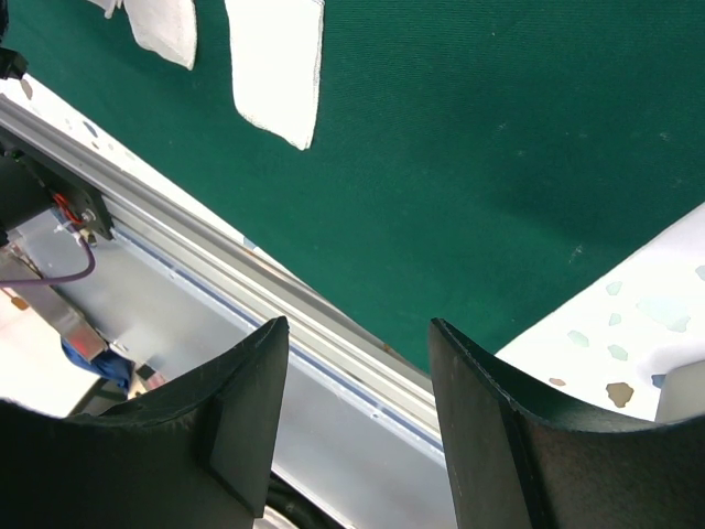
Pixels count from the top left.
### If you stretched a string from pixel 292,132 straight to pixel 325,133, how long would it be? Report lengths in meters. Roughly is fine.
0.02

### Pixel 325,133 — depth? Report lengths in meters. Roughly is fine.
0.20

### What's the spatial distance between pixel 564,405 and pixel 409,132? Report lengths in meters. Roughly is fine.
0.13

